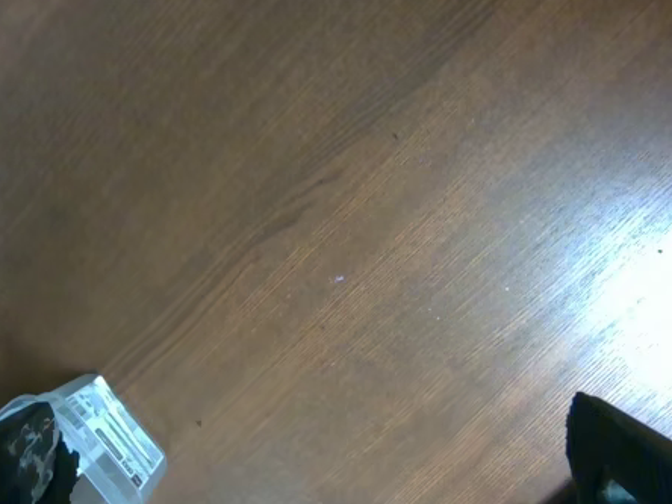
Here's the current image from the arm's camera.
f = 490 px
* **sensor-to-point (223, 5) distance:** 39.3 centimetres.
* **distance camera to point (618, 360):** 40.8 centimetres.
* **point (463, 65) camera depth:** 39.2 centimetres.
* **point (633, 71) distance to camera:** 38.9 centimetres.
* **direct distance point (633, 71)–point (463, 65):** 12.5 centimetres.
